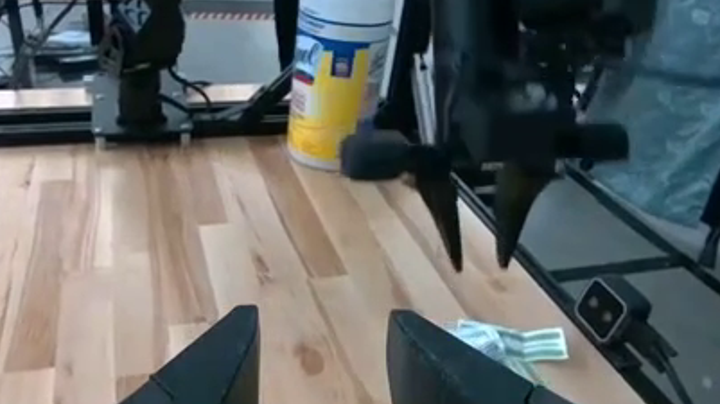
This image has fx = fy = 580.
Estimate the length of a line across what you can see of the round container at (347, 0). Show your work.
Physical size ~ 10.1 cm
Opposite edges: (293, 66), (380, 75)
Size in the image = sqrt((380 - 293)**2 + (75 - 66)**2) = 87 px
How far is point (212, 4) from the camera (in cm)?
361.6
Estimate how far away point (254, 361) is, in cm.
9.0
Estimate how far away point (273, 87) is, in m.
0.77
